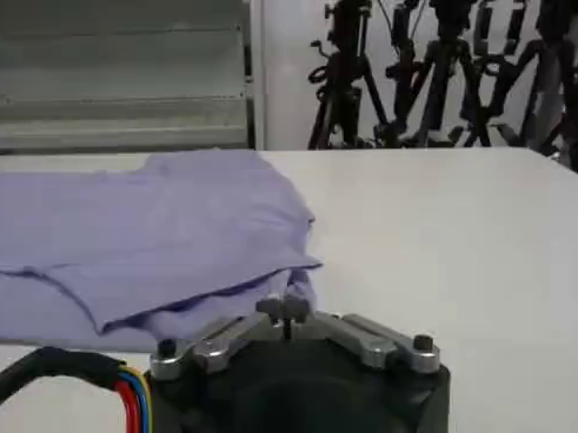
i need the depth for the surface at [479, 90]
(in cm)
121.3 centimeters
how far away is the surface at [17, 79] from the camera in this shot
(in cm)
125.3 centimeters
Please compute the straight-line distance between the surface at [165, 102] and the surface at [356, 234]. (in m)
1.058 meters
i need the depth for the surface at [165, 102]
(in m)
1.239 meters
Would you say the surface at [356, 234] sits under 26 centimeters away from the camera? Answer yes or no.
no
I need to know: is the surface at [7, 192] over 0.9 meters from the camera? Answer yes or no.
no
